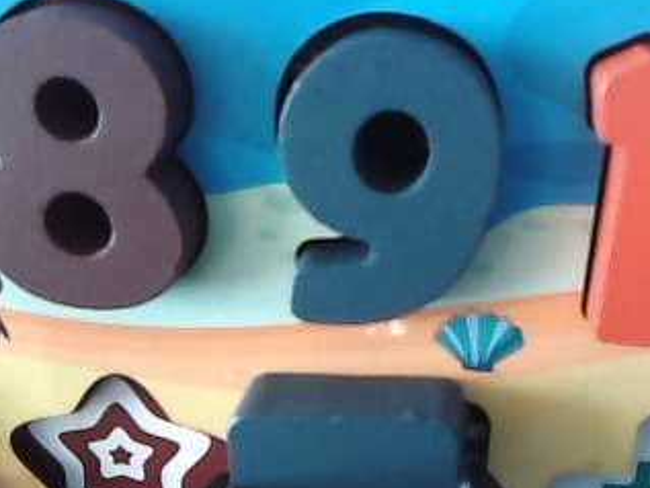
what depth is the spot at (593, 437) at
Roughly 13.1 cm.
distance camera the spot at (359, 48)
Roughly 10.9 cm.
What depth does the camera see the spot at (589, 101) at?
Roughly 11.1 cm.
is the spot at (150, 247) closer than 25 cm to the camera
Yes.
